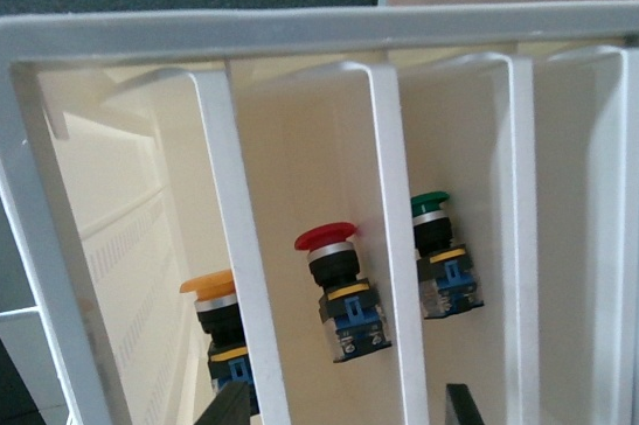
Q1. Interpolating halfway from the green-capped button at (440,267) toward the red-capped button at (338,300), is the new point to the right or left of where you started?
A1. Left

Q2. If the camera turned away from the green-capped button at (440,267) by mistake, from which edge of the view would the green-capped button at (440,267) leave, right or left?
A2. Right

